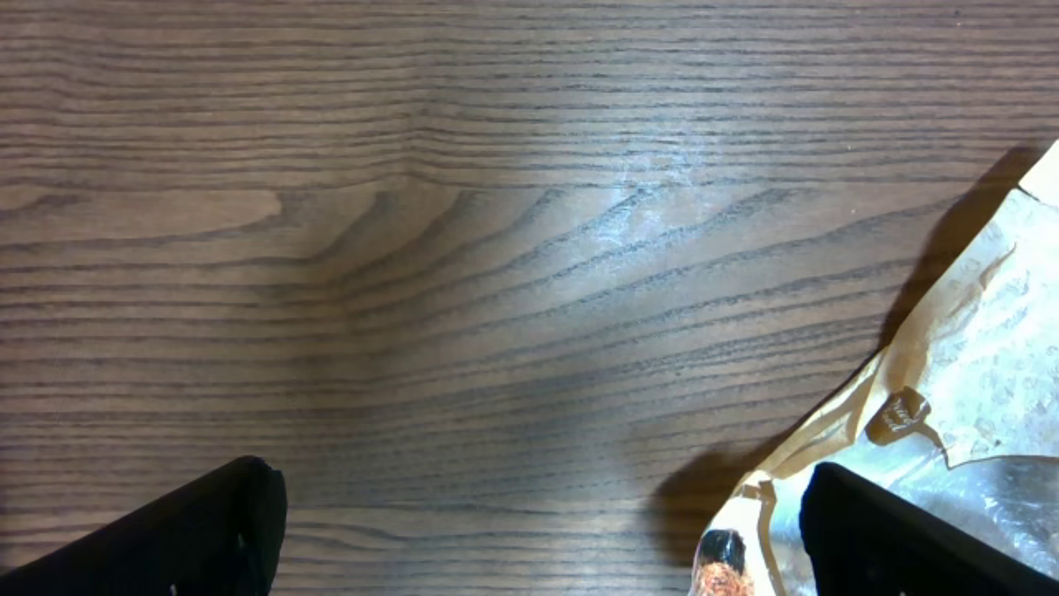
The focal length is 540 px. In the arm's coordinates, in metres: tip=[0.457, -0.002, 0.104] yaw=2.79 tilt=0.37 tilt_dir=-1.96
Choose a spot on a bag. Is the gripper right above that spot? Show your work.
Bag: at (978, 365)
Spot straight below the gripper: (523, 363)
Error right in the picture ~ 0.169 m
Error up in the picture ~ 0.002 m
Picture right, in the arm's axes = (cos(yaw), sin(yaw)) = (cos(2.79), sin(2.79)) = (-0.939, 0.344)
Picture up, in the arm's axes = (-sin(yaw), cos(yaw)) = (-0.344, -0.939)
Move = error right * picture right + error up * picture up = 0.169 * (-0.939, 0.344) + 0.002 * (-0.344, -0.939) = (-0.159, 0.056) m
Target = tip + move = (0.457, -0.002) + (-0.159, 0.056) = (0.298, 0.054) m
Length of the move = sqrt((-0.159)**2 + 0.056**2) = 0.169 m
Lined up (within 0.02 m)? 0.169 >= 0.02, so no
